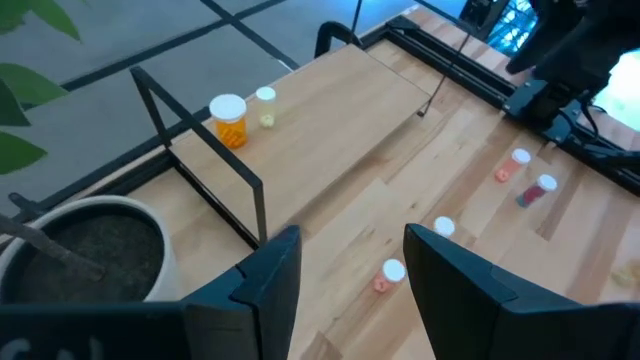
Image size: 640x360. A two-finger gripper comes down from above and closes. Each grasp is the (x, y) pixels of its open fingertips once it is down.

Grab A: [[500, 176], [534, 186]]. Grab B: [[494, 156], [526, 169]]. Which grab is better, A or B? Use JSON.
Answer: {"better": "B", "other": "slips"}

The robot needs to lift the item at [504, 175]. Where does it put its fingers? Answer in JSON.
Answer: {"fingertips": [[499, 157], [522, 175]]}

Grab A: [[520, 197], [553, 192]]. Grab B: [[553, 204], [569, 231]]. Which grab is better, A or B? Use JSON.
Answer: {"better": "A", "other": "misses"}

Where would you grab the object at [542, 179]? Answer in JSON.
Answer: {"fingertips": [[523, 181], [546, 203]]}

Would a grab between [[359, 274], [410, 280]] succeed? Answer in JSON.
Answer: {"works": true}

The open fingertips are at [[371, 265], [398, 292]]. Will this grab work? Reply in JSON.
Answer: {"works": true}

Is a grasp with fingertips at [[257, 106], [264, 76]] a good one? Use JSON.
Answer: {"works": false, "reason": "finger_hits_object"}

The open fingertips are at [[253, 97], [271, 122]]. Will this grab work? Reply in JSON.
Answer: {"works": true}

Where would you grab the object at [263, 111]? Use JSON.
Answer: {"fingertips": [[249, 107], [282, 108]]}

